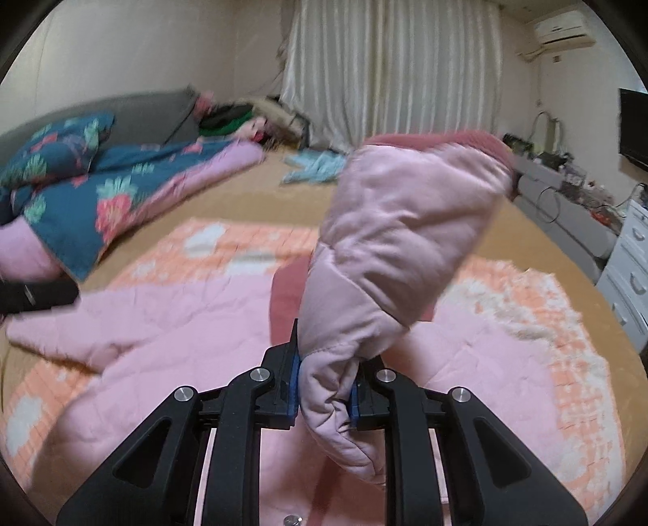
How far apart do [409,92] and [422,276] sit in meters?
2.61

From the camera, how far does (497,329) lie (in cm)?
28.9

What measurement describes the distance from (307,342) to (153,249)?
0.58 m

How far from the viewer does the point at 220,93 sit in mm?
1992

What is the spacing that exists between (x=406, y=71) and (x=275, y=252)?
2425 mm

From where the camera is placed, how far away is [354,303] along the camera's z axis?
0.255ft

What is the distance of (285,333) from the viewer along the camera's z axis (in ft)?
0.97

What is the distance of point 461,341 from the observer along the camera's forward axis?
28.1 centimetres

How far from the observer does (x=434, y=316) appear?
0.32 m

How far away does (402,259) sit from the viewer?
7.2 centimetres

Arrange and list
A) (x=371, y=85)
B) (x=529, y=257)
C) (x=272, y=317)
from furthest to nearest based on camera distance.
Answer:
(x=371, y=85), (x=529, y=257), (x=272, y=317)

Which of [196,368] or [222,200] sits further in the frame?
[222,200]

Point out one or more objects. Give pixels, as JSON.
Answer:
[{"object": "cluttered desk", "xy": [567, 178]}]

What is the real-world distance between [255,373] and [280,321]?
23.8 centimetres

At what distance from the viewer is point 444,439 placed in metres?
0.06

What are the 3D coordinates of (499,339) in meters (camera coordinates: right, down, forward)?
(0.248, 0.103, 0.273)

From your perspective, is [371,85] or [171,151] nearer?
[171,151]

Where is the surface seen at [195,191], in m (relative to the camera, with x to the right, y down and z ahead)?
(-0.479, -0.283, 0.825)
